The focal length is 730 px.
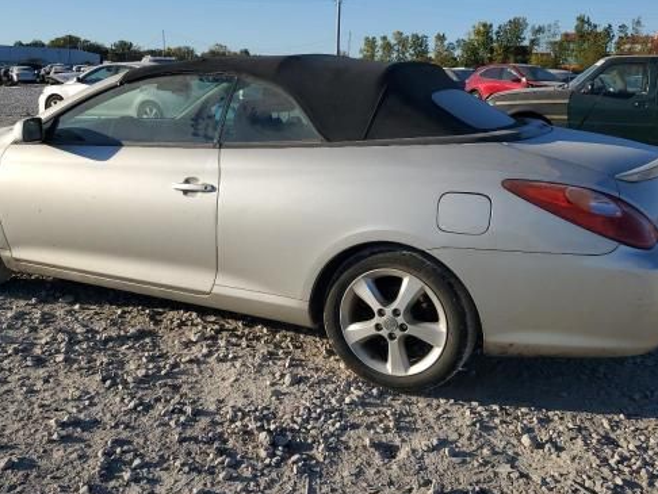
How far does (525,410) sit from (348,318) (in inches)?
35.3

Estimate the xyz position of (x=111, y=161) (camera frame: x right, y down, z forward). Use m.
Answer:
(-1.20, -0.47, 3.95)

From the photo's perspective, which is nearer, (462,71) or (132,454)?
(132,454)

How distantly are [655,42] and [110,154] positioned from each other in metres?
46.5

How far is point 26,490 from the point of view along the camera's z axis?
2.53 m

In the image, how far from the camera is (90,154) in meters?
4.05

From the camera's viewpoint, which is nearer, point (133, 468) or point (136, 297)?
point (133, 468)

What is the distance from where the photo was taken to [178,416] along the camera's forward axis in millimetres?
3094

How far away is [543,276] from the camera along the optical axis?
3.05 metres

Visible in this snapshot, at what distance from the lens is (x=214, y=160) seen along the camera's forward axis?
145 inches

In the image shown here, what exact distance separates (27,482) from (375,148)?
2.04 meters

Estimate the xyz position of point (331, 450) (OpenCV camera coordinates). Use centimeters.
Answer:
(1, 81, 289)

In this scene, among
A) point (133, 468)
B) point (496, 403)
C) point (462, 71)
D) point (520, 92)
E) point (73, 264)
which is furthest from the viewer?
point (462, 71)

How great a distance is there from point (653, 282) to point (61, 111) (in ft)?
10.7

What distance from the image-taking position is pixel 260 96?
3.76 m

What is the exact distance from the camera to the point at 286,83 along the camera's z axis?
12.2ft

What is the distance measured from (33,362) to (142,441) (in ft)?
3.34

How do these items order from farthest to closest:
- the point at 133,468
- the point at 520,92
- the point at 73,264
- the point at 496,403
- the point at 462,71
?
the point at 462,71 > the point at 520,92 > the point at 73,264 > the point at 496,403 > the point at 133,468

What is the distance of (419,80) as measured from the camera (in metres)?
3.80

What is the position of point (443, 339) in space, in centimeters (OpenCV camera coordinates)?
(51, 41, 325)

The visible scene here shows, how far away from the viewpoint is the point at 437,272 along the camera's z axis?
10.5 feet

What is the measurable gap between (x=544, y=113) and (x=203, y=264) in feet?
29.3

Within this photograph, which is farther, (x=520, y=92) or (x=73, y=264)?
(x=520, y=92)
